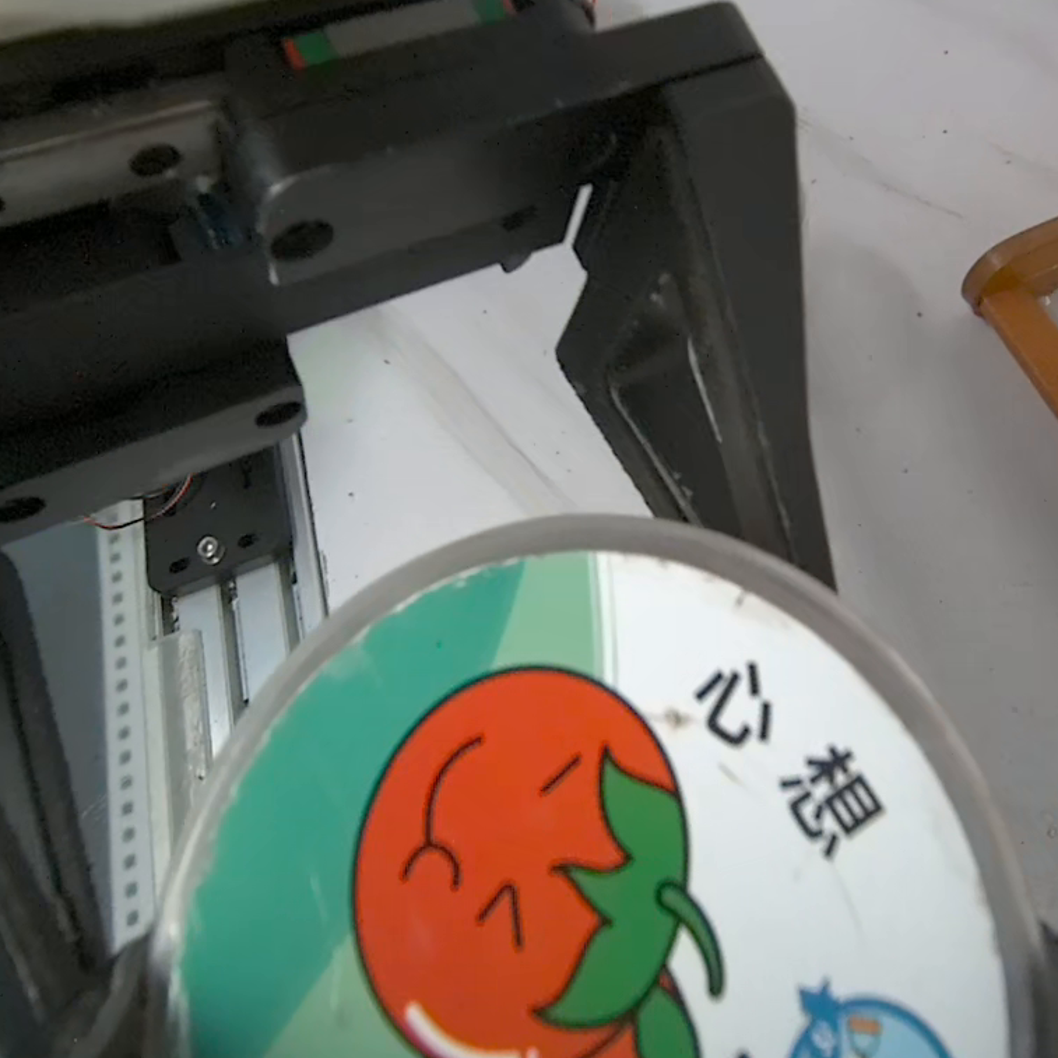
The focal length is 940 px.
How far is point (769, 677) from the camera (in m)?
0.084
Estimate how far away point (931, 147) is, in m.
0.504
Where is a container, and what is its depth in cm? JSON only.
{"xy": [598, 946], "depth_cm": 7.8}
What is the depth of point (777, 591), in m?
0.086
